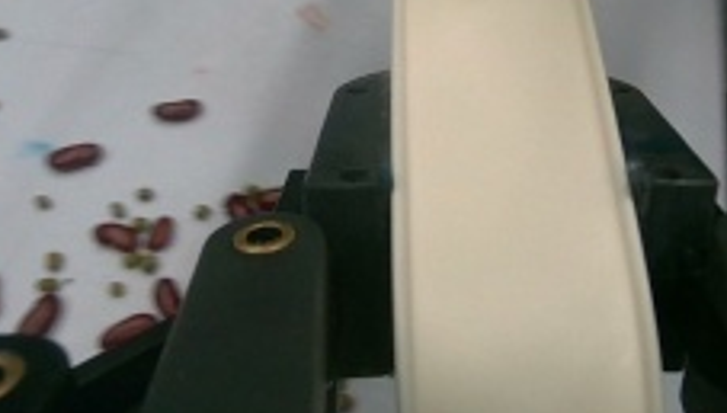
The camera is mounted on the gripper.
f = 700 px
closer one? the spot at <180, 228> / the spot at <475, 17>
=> spot at <475, 17>
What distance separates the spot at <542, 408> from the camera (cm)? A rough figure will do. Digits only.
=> 7
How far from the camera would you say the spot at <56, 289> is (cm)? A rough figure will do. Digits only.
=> 22
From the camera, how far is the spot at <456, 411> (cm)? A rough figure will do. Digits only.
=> 7
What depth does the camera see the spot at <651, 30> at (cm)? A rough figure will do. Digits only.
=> 24
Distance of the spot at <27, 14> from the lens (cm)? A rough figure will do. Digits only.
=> 28
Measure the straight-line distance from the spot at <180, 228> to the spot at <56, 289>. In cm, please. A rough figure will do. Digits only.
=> 4
